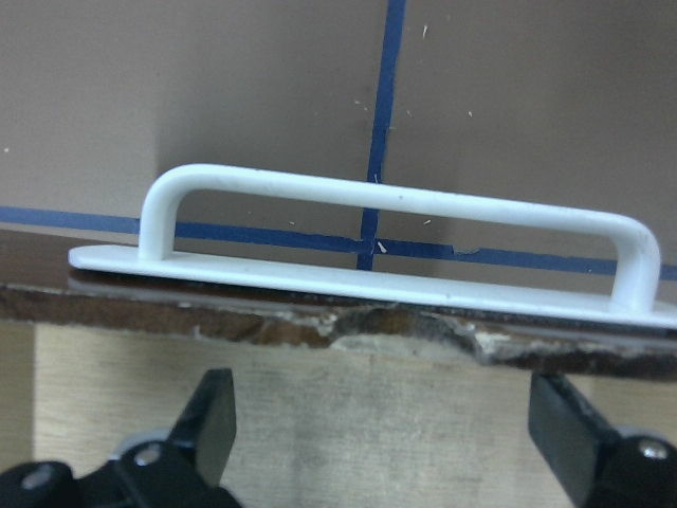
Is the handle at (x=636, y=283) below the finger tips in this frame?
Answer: No.
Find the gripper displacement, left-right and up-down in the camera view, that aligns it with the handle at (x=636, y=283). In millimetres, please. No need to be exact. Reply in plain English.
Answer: Move 84 millimeters right and 27 millimeters up.
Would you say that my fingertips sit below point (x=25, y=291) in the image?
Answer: Yes.
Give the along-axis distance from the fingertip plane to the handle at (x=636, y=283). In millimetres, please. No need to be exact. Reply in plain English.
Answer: 12 millimeters more.
